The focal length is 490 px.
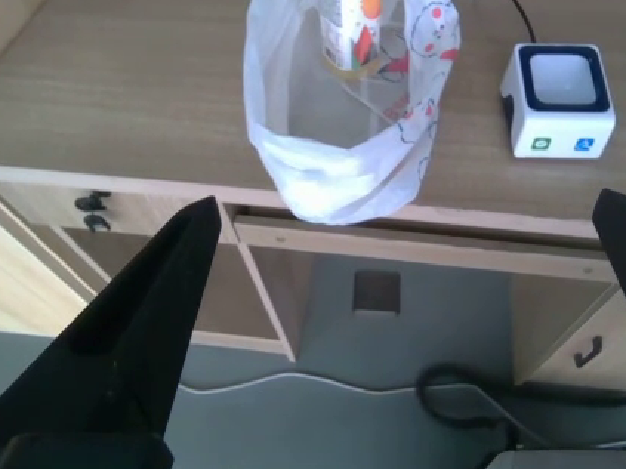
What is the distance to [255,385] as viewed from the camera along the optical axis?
111.9 centimetres

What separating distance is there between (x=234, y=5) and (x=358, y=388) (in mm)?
806

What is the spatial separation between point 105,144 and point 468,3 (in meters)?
0.50

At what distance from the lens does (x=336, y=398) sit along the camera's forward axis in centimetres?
108.3

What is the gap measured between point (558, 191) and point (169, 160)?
40.7cm

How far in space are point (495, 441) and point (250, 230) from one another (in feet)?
2.47

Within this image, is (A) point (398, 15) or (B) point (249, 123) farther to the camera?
(A) point (398, 15)

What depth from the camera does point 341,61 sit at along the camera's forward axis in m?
0.56

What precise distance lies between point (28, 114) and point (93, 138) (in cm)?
9.4

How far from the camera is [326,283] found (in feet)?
4.07

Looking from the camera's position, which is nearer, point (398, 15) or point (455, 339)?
point (398, 15)

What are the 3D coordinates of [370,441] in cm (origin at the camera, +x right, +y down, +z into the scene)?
(12.5, 44.0, 103.0)

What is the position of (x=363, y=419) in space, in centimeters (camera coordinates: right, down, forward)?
(11.2, 40.1, 105.4)

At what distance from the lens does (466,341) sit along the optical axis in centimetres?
112.5

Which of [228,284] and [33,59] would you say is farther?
[228,284]

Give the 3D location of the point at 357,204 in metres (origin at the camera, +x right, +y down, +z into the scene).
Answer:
(0.042, -0.027, 0.445)

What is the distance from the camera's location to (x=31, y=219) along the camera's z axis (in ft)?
2.22

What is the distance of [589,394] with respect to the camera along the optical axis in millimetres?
1033

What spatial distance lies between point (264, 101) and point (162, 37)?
11.74 inches

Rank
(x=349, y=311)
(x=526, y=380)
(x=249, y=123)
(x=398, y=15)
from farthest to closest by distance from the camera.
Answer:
(x=349, y=311) → (x=526, y=380) → (x=398, y=15) → (x=249, y=123)

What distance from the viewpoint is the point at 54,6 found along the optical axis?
27.63 inches

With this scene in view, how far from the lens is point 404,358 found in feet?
3.67

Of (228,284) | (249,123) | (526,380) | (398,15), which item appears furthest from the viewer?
(228,284)
